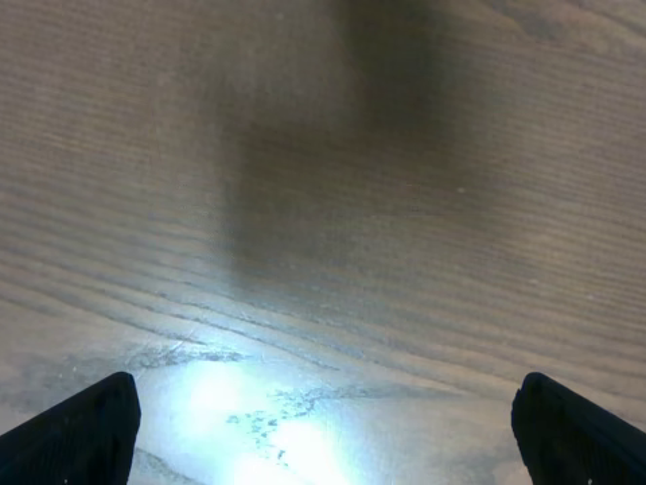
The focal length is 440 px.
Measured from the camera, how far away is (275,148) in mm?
207

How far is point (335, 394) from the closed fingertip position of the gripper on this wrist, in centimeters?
12.3

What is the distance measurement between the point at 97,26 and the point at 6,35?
0.04 m

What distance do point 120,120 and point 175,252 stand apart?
0.07m

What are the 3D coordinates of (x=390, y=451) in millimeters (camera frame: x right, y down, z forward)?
(33, 103, 214)

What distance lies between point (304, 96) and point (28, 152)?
130 mm

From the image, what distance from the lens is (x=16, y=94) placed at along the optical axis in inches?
7.84

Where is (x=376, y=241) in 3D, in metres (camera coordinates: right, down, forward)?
(0.026, 0.000, 0.211)

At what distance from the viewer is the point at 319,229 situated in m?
0.21

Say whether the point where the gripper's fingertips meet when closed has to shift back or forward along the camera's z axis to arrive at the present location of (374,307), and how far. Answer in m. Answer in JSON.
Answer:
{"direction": "forward", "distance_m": 0.117}

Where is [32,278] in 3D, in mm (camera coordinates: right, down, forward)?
(-134, 17, 201)

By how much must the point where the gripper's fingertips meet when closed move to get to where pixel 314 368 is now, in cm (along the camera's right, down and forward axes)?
(-0.3, 2.7, 11.5)

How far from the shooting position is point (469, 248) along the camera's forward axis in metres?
0.21

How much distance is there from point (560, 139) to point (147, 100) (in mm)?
201

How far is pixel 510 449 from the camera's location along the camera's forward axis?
0.22 metres

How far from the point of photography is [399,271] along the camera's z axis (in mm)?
212

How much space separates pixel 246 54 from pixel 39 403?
190mm

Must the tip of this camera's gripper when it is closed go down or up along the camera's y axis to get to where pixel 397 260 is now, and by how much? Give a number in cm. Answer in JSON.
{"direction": "up", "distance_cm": 2.5}

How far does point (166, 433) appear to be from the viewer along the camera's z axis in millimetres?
206

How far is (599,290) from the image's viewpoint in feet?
0.72

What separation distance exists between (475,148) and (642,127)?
8.8cm

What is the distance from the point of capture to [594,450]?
0.07m
